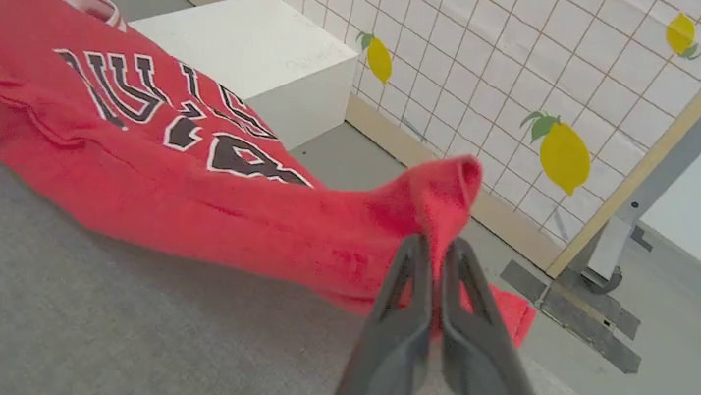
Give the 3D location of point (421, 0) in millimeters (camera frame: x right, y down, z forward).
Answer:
(103, -282, 689)

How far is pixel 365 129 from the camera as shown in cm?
89.6

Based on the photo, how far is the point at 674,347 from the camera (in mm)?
714

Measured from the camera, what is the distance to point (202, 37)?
761 mm

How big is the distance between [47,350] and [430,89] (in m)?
0.644

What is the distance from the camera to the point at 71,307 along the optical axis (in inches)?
8.48

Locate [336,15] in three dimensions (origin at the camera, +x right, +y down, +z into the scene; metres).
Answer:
(-0.021, -0.300, 0.810)

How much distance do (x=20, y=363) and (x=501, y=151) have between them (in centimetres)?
64.4

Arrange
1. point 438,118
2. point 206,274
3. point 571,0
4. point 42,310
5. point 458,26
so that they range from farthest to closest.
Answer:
point 438,118 → point 458,26 → point 571,0 → point 206,274 → point 42,310

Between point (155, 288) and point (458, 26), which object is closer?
point (155, 288)

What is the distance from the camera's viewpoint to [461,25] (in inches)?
26.11

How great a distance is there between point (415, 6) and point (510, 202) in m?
0.333

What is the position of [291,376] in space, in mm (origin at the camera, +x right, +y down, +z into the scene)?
(-25, 79, 217)

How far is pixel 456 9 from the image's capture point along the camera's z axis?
0.659 meters

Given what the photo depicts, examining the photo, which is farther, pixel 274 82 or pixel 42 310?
pixel 274 82

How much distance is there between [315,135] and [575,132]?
1.480 feet

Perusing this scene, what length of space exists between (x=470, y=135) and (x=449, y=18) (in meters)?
0.177

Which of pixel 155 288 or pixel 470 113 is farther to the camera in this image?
pixel 470 113

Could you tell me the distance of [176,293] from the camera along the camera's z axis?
9.10 inches

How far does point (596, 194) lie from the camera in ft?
2.115

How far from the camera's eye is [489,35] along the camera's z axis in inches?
25.36

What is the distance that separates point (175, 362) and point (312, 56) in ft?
2.111

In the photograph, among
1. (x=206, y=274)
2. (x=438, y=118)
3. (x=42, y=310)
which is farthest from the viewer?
(x=438, y=118)
